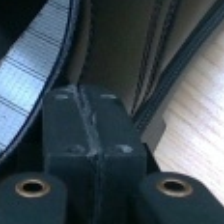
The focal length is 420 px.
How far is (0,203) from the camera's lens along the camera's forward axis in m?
0.067

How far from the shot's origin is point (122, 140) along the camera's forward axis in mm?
83

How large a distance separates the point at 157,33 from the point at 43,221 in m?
0.090

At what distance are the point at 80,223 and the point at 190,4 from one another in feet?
0.315

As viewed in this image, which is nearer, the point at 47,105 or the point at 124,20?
the point at 47,105

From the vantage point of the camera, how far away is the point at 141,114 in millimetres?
157

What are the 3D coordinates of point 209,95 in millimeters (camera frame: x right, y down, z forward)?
(37, -7, 173)

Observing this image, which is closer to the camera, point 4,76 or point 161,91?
point 161,91

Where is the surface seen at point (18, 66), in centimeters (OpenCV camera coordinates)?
(-4.3, -2.1, 18.7)

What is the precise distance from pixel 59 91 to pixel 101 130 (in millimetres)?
23

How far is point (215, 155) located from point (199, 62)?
0.038m

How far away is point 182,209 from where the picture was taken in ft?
0.227

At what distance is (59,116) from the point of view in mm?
90

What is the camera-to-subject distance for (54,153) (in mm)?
78

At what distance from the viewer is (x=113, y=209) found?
81 millimetres

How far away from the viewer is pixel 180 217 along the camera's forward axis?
67 millimetres

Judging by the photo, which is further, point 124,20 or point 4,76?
point 4,76

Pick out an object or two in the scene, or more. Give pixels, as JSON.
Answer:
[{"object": "striped insole", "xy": [2, 107]}]
